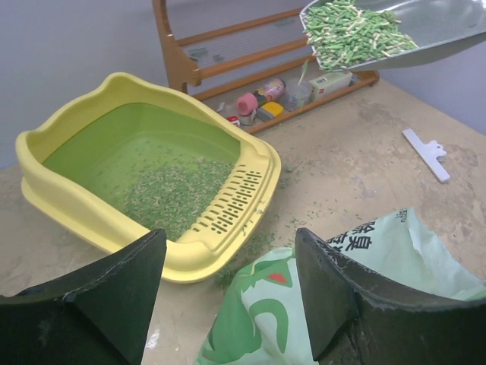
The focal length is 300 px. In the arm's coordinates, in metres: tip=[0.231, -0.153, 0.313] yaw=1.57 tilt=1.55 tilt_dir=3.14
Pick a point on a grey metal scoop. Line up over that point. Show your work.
Grey metal scoop: pixel (444, 28)
Going straight down, the gripper lands at: (237, 339)
Gap right in the image ≈ 0.140 m
Gap up in the image ≈ 0.124 m
Image right, in the arm's axes = (cos(yaw), sin(yaw)) = (cos(1.57), sin(1.57)) = (0.001, 1.000)
Image up, in the arm's axes = (-sin(yaw), cos(yaw)) = (-1.000, 0.001)
Move = gap right · image right + gap up · image up = 0.140 · (0.001, 1.000) + 0.124 · (-1.000, 0.001) = (-0.124, 0.140) m
New position = tip + move = (0.231, -0.153) + (-0.124, 0.140) = (0.107, -0.013) m
Distance to move = √((-0.124)² + 0.140²) = 0.187 m
Lined up already (within 0.02 m)? 0.187 ≥ 0.02, so no
